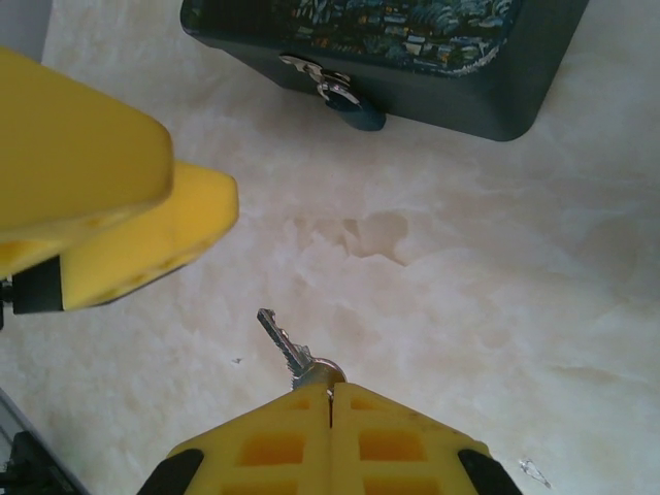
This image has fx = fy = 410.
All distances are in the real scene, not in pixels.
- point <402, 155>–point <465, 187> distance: 39 millimetres.
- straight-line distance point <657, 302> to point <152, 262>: 180 millimetres.
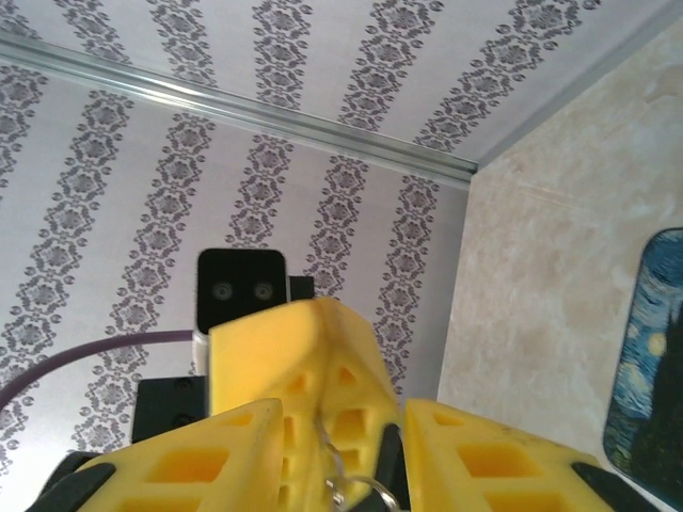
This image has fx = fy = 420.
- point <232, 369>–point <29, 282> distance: 678 millimetres.
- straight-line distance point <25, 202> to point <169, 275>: 245 millimetres.
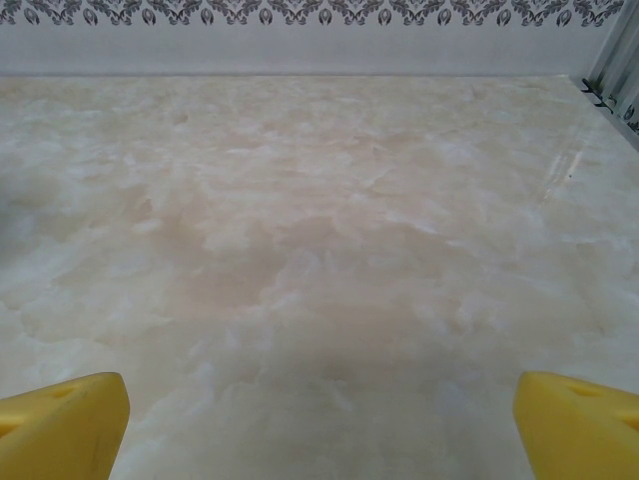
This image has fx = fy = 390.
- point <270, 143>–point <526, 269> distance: 205 millimetres.
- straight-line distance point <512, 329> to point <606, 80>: 366 millimetres.
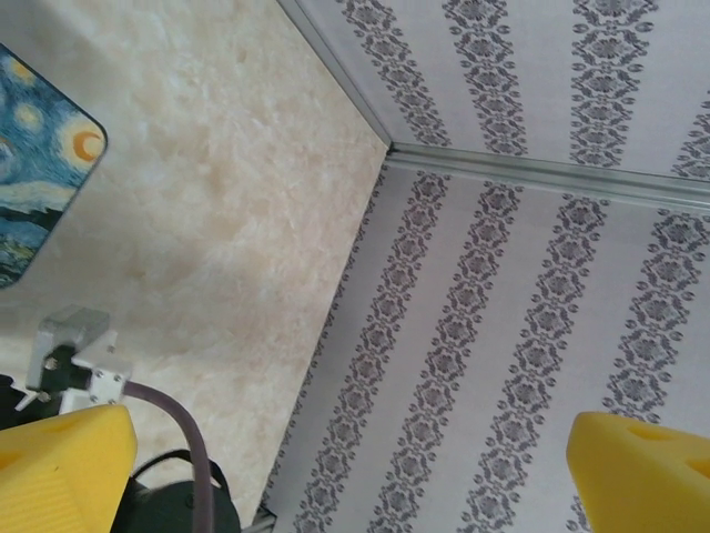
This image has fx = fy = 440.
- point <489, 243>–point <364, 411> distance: 370 millimetres.
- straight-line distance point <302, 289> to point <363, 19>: 385 millimetres.
